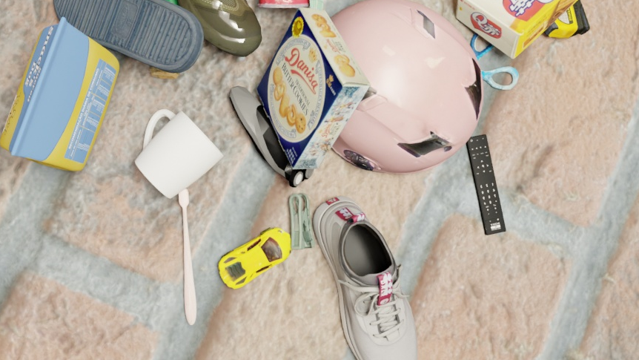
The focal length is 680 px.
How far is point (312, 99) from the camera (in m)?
0.815
